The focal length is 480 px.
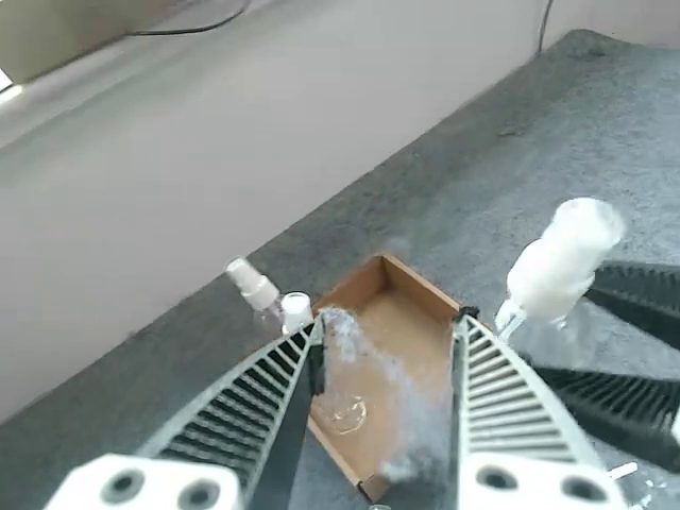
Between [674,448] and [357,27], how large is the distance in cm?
48.5

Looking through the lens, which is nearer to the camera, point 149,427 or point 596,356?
point 596,356

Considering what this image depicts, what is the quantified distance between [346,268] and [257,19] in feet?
0.840

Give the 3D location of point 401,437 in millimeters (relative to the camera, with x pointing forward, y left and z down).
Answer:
(372, -47, 141)

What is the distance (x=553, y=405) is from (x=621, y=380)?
3.43 inches

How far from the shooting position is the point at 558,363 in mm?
180

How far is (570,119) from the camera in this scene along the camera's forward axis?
57.0 centimetres

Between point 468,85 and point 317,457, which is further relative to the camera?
point 468,85

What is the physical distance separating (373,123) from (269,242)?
19.3cm

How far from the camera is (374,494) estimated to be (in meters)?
0.340

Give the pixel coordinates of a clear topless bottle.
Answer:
(368, 371)

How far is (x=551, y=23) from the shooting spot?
0.672 meters

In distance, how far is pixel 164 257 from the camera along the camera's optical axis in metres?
0.516

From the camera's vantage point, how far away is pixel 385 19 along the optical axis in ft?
1.721

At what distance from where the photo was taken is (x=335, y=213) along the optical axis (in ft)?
1.902

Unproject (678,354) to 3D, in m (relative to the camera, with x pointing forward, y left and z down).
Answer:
(0.356, -0.251, 0.073)

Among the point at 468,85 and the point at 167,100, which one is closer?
the point at 167,100

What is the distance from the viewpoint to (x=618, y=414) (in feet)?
0.488
